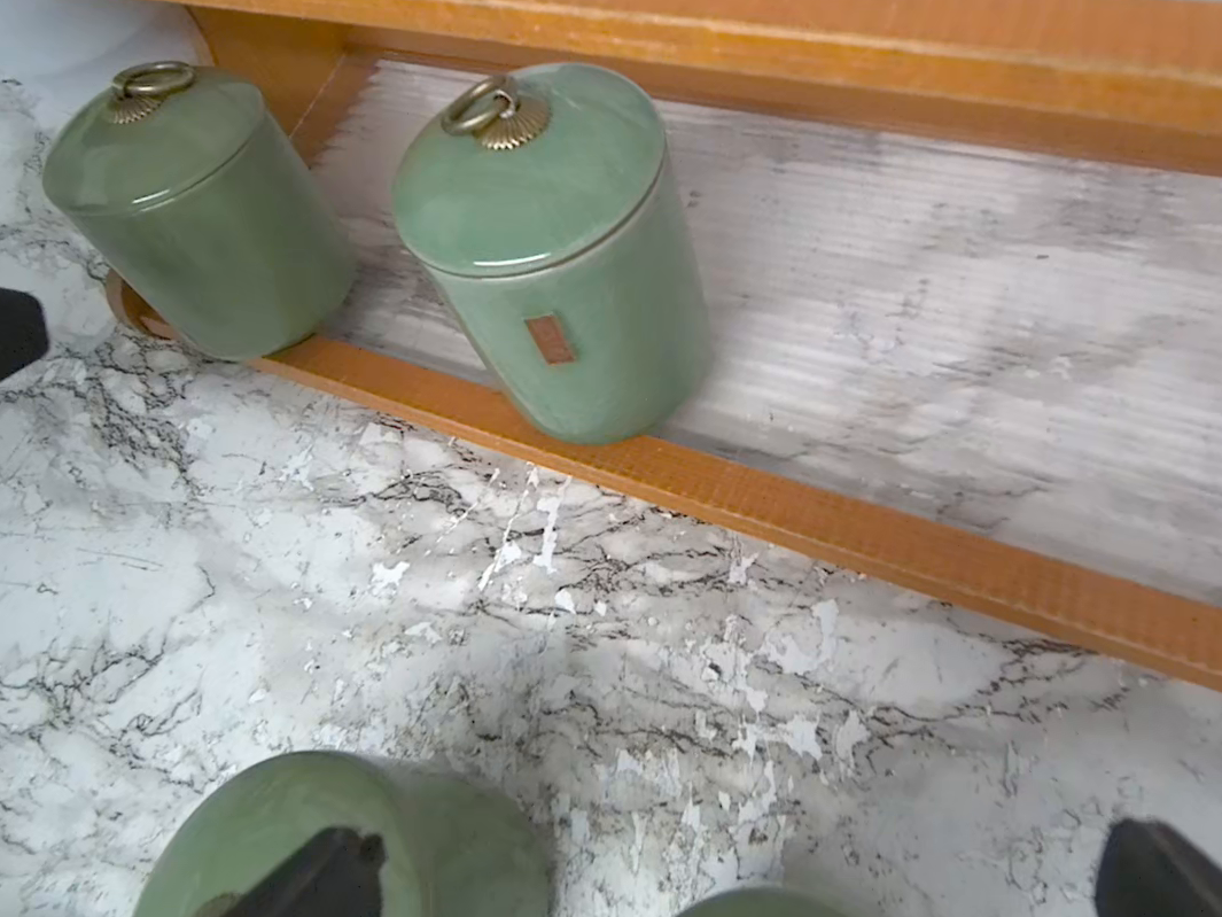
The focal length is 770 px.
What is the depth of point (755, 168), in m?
0.33
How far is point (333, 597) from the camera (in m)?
0.29
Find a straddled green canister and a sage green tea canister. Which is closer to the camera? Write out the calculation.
Straddled green canister: at (174, 176), depth ≈ 24.6 cm
Sage green tea canister: at (535, 191), depth ≈ 19.9 cm
Compare the depths: 19.9 < 24.6
Closer to the camera: sage green tea canister
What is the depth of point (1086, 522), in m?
0.25
